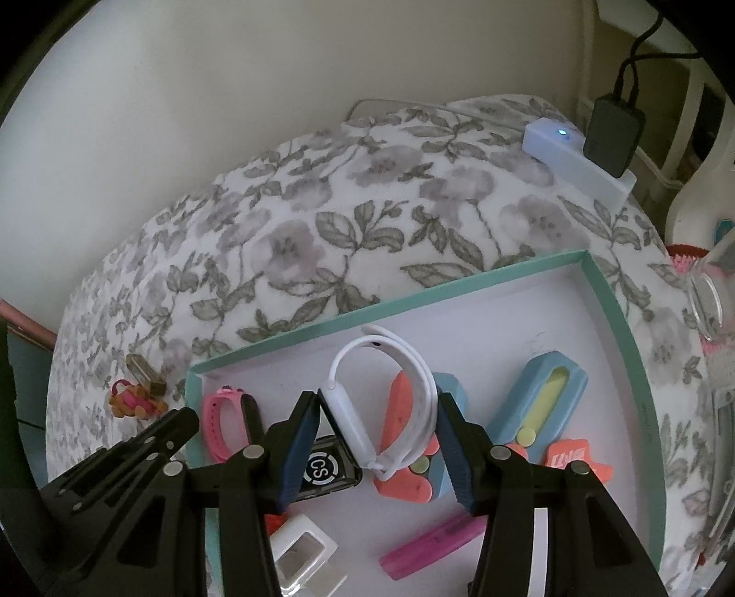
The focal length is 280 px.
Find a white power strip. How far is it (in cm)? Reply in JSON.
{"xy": [552, 143], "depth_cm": 17.7}
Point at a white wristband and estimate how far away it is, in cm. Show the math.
Location: (414, 438)
Edges: (336, 424), (430, 371)
Size in the image = √((430 − 336)² + (424 − 371)²) = 108 px
Physical size ≈ 4.3 cm
Depth = focal length × physical size ÷ size in the image = 280 × 4.3 ÷ 108 = 11.1 cm
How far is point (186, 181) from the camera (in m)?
0.358
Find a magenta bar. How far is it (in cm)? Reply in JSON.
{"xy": [460, 529], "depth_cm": 11.6}
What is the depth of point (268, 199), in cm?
27.1
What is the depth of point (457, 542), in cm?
11.3
